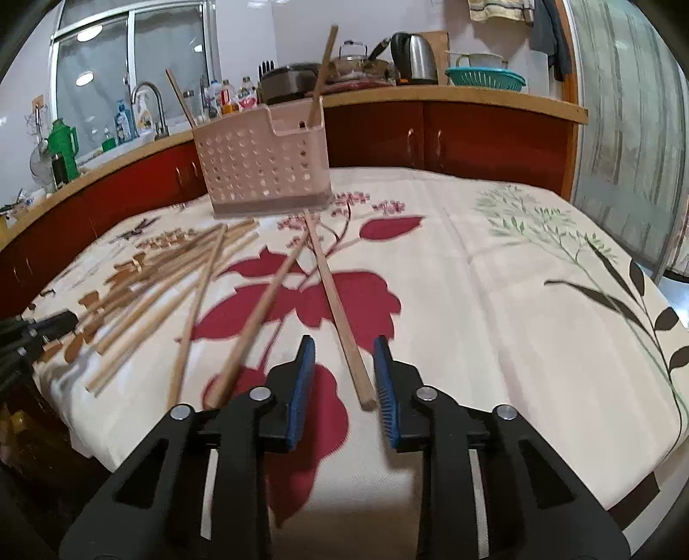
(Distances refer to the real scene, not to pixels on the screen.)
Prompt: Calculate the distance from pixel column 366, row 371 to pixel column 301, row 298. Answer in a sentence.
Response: I get 7.8 centimeters.

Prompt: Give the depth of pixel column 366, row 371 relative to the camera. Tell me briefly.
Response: Roughly 13.3 centimeters from the viewpoint.

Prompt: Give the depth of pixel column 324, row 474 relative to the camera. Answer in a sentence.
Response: The camera is 8.8 centimeters from pixel column 324, row 474.

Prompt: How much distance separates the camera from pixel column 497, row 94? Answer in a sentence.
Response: The camera is 41.2 centimeters from pixel column 497, row 94.

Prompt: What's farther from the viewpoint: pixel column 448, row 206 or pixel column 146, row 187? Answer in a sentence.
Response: My answer is pixel column 146, row 187.

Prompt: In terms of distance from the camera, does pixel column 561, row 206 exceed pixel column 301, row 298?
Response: yes

